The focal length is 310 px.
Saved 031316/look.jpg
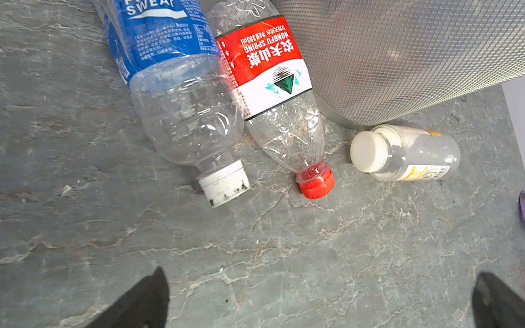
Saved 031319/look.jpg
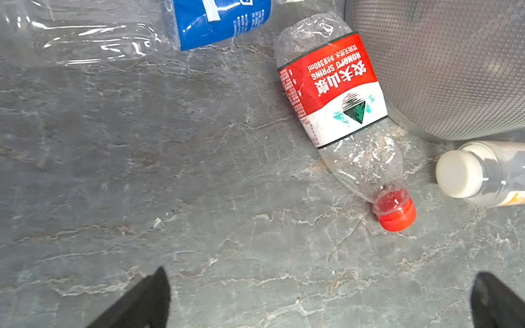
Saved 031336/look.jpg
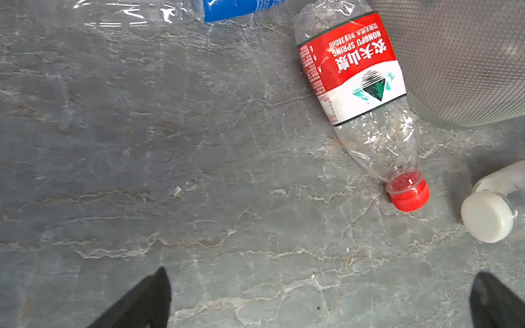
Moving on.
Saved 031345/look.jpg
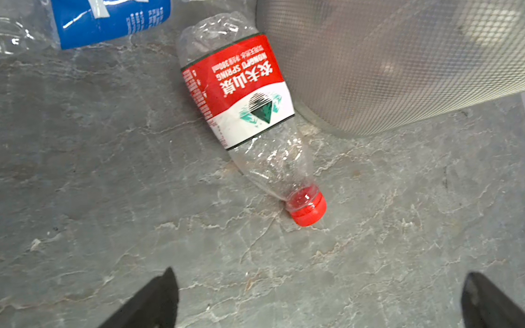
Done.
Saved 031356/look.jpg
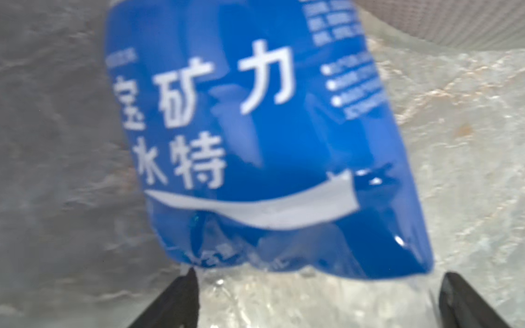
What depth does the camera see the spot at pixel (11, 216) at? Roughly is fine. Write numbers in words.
Twelve centimetres
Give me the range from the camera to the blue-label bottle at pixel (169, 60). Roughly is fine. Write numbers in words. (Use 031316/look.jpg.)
Twenty centimetres
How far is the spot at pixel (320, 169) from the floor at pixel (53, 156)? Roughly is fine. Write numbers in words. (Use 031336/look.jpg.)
Seventeen centimetres
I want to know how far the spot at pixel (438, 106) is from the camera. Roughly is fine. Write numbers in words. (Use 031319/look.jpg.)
Twenty-four centimetres
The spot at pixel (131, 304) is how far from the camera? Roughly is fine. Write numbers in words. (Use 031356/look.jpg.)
Thirteen centimetres
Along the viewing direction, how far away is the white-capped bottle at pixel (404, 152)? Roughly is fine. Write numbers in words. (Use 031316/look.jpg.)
Thirty-one centimetres
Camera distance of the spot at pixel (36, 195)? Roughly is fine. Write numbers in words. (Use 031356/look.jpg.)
Twelve centimetres
